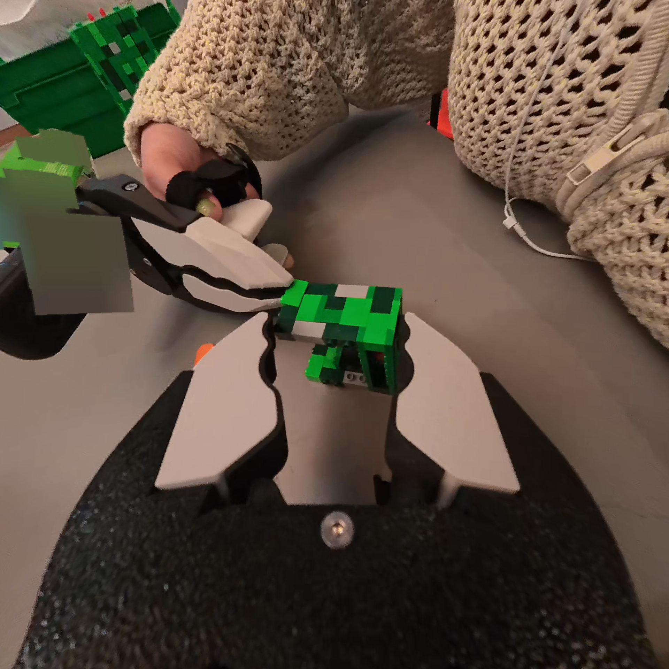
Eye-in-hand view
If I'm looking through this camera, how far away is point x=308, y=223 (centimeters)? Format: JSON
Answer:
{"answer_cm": 27.8}
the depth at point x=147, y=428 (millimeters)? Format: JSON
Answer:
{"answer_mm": 72}
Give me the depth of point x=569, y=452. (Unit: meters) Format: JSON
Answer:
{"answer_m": 0.141}
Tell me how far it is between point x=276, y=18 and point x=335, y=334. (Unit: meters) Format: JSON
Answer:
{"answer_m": 0.240}
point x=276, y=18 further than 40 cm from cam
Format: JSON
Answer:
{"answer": false}
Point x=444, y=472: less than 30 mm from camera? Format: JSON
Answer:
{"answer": false}
